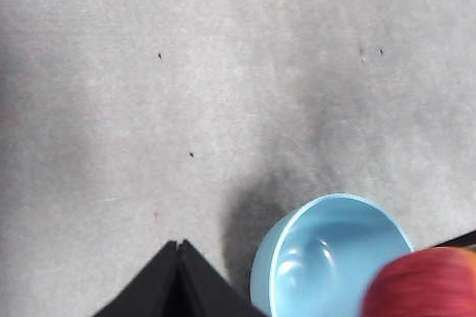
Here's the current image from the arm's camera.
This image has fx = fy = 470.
<question>In a left-to-right scan of the image, is the blue bowl located at 321,253 met before or after the midpoint?</question>
<answer>after</answer>
<question>Hand placement for shoving the apple located at 434,298 toward the gripper: right or left side of it, from the camera's view?</question>
<answer>right</answer>
